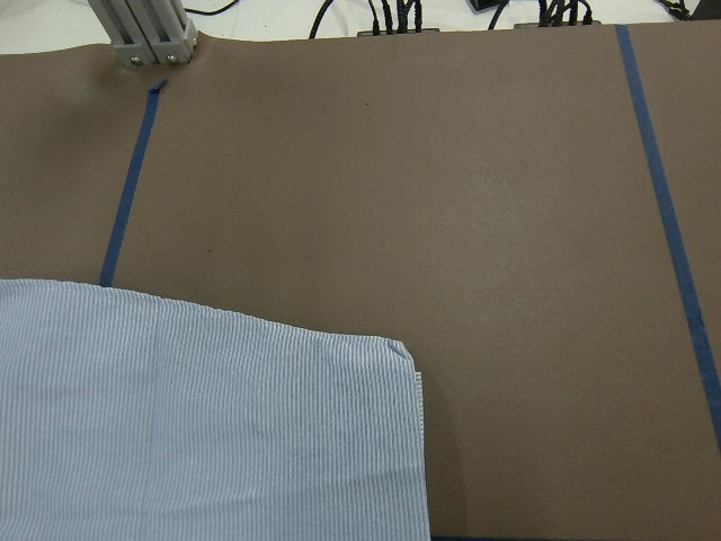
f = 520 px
point (172, 247) depth value: 38.1 cm.
point (14, 379) range from camera: 34.3 cm.
point (479, 347) depth from viewpoint: 32.9 cm.
point (276, 197) observed depth: 39.3 cm.
point (372, 283) observed depth: 35.5 cm.
point (67, 400) distance to camera: 33.3 cm.
